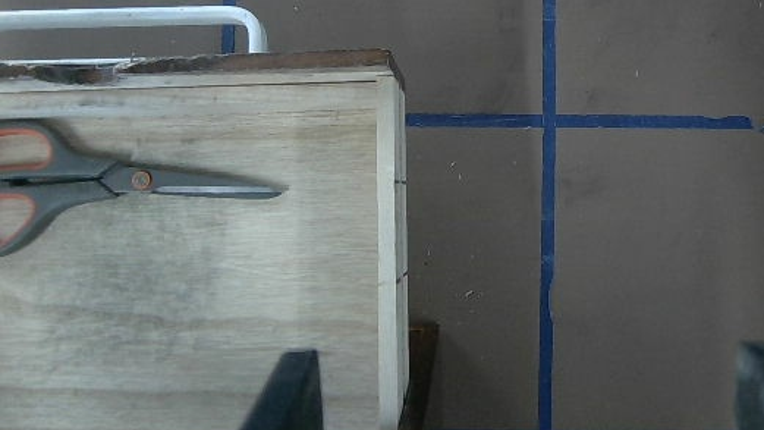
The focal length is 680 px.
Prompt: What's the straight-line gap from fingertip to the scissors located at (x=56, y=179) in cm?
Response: 34.7cm.

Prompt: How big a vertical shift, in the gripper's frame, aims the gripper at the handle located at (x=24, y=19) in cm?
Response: Up by 8.9cm.

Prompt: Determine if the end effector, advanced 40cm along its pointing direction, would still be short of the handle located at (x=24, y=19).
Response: No.

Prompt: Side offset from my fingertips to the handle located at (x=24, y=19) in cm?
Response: Left by 26.7cm.

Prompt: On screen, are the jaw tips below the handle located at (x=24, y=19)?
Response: Yes.

